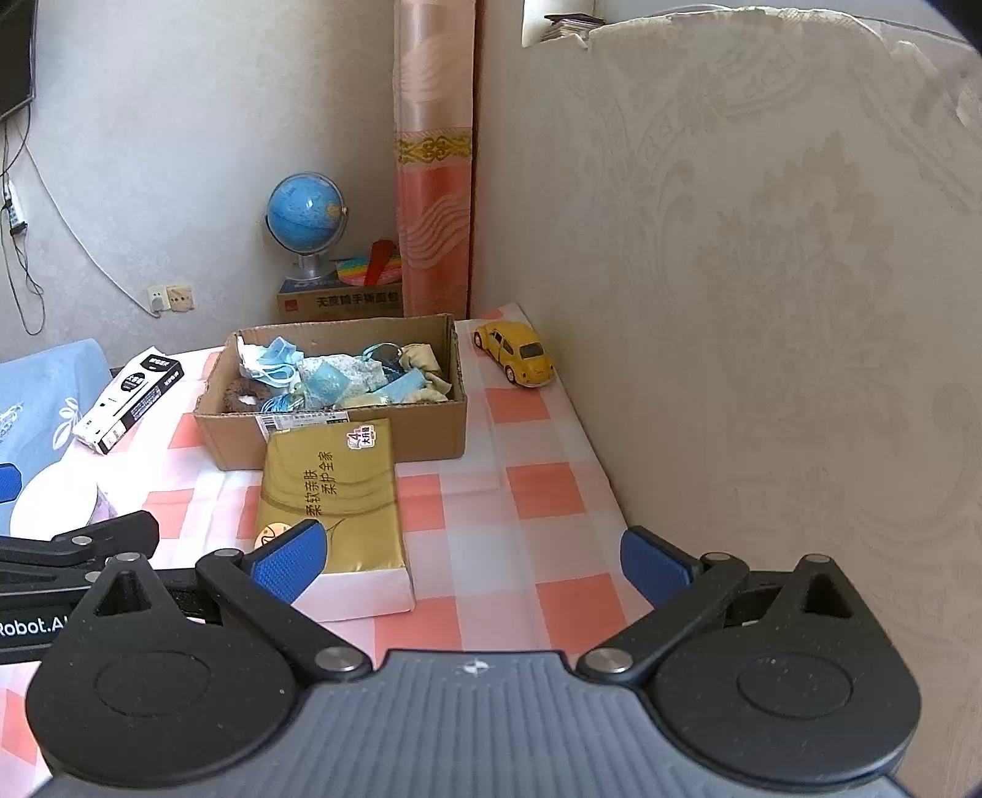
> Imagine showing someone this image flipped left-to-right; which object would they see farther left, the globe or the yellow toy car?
The yellow toy car.
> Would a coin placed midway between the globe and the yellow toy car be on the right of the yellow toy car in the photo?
No.
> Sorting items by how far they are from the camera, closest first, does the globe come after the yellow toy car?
Yes.
